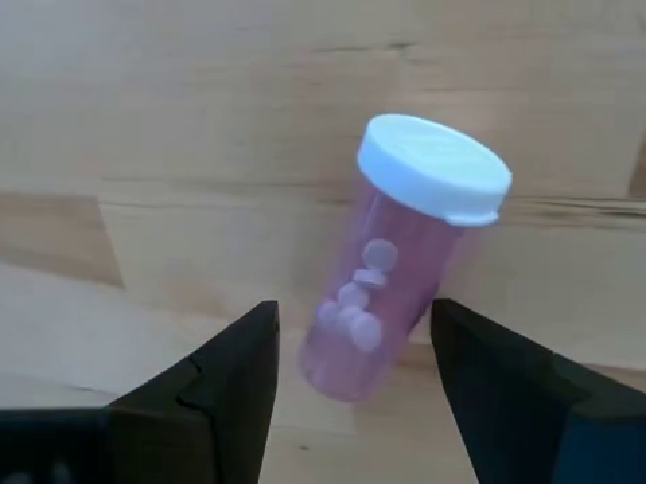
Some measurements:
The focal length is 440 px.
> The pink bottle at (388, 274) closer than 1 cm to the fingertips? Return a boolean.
False
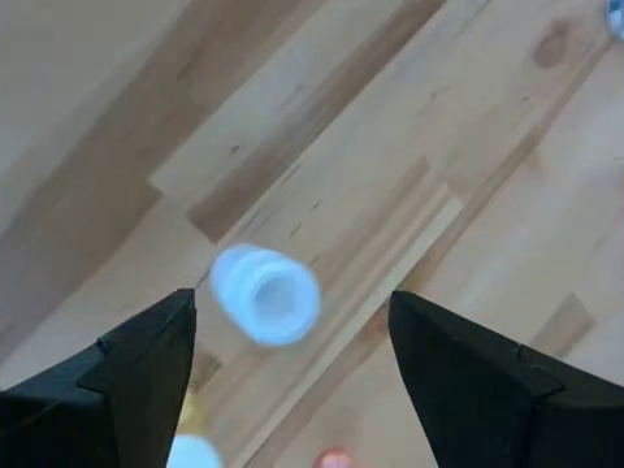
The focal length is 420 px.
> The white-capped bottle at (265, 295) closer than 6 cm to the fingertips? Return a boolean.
True
